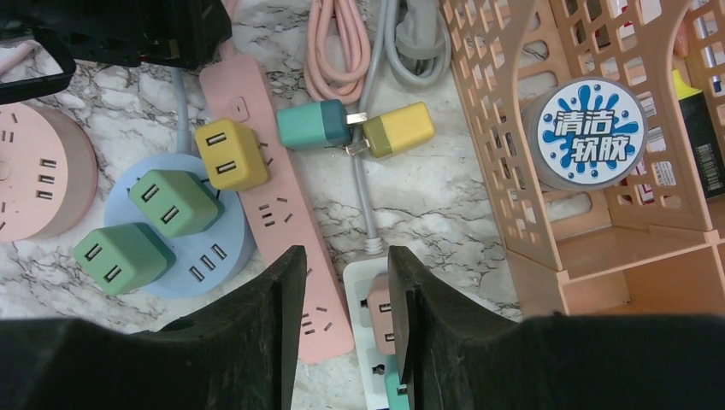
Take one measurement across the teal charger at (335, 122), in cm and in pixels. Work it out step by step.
Actual size ≈ 6.0 cm
Edges: (279, 130), (366, 119)
Size in the image = √((366 - 279)² + (130 - 119)²) = 88 px
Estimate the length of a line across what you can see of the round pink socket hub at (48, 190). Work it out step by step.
Actual size ≈ 9.8 cm
Edges: (48, 108), (48, 236)
Size in the image = 236 - 108 = 128 px
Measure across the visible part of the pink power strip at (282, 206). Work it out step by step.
Actual size ≈ 4.6 cm
Edges: (248, 219), (308, 198)
Size in the image = √((308 - 248)² + (219 - 198)²) = 64 px
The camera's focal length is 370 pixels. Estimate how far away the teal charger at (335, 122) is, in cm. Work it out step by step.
Depth = focal length × actual size / size in the image = 370 × 6.0 / 88 = 25.2 cm
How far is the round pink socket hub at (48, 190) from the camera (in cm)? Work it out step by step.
Depth = focal length × actual size / size in the image = 370 × 9.8 / 128 = 28.3 cm
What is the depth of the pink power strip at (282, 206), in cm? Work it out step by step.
Depth = focal length × actual size / size in the image = 370 × 4.6 / 64 = 26.6 cm
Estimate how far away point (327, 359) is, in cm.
27.2
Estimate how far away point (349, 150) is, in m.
0.26
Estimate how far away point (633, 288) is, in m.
0.27
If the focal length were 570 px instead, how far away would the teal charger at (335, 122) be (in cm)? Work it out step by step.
Depth = focal length × actual size / size in the image = 570 × 6.0 / 88 = 38.9 cm
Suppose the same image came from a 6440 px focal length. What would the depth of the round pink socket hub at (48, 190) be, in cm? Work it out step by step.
Depth = focal length × actual size / size in the image = 6440 × 9.8 / 128 = 493.1 cm
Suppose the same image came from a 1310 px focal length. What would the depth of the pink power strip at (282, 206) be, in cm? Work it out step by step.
Depth = focal length × actual size / size in the image = 1310 × 4.6 / 64 = 94.2 cm
